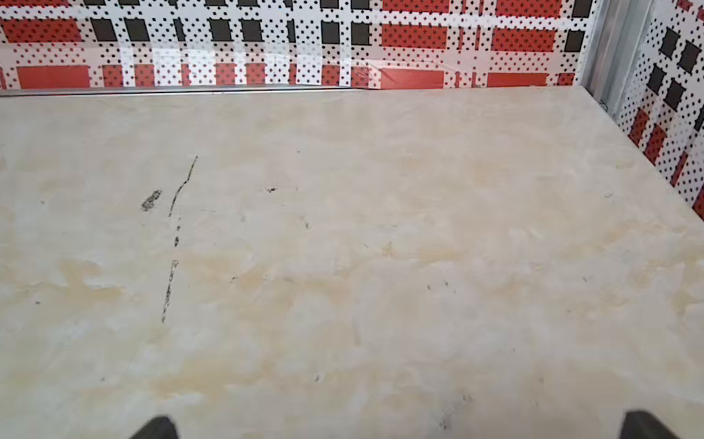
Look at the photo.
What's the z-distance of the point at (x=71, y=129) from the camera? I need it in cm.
40.1 cm
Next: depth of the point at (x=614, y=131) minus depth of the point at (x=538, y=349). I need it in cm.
15.0 cm
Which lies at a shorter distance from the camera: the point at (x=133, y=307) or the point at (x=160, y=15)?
the point at (x=133, y=307)
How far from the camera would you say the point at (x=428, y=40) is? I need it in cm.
46.7 cm
